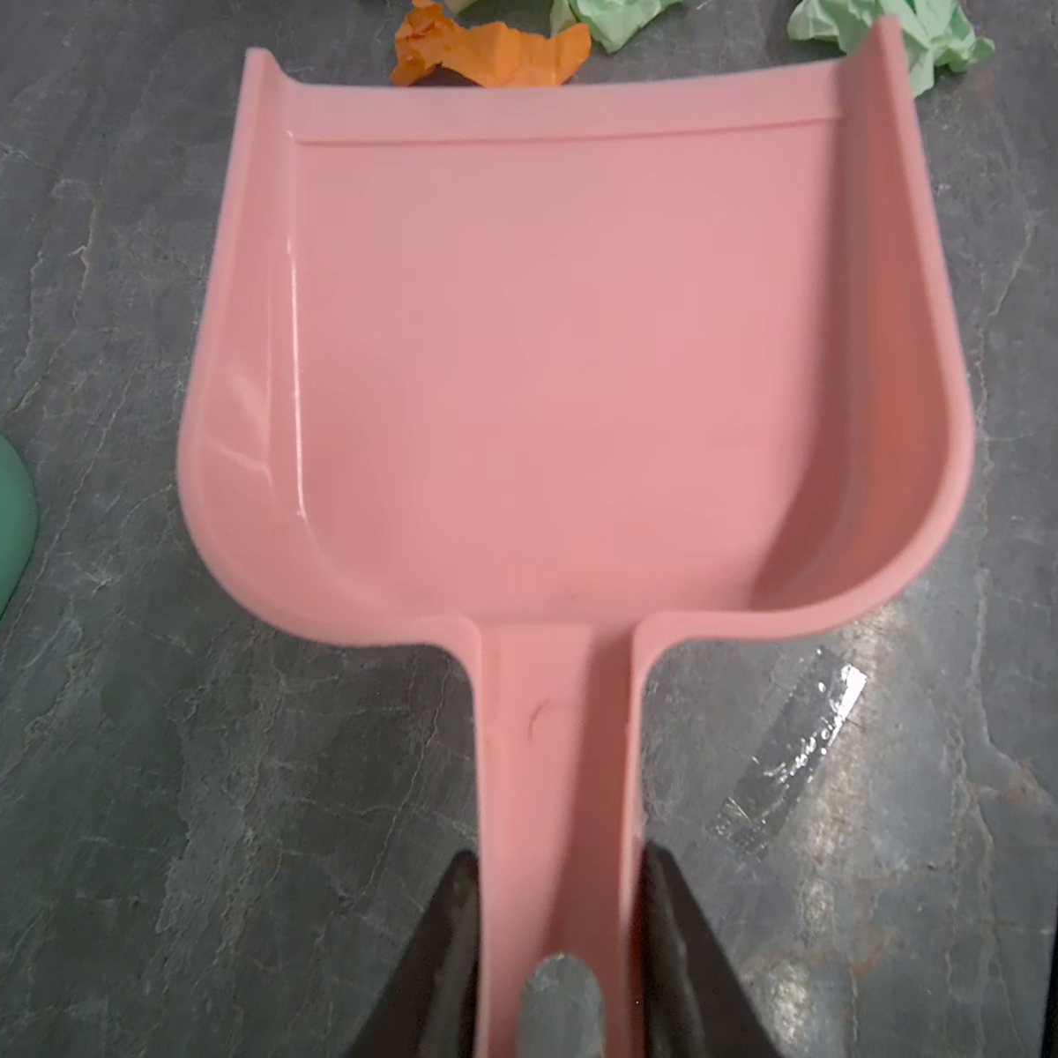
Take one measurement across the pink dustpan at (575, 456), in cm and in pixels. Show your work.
True span ~ 16.7 cm
Edge pixels: (558, 89), (601, 983)
Span in the image = sqrt((601 - 558)**2 + (983 - 89)**2) = 895 px
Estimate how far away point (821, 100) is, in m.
0.135
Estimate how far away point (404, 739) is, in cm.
20.4
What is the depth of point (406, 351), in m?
0.133
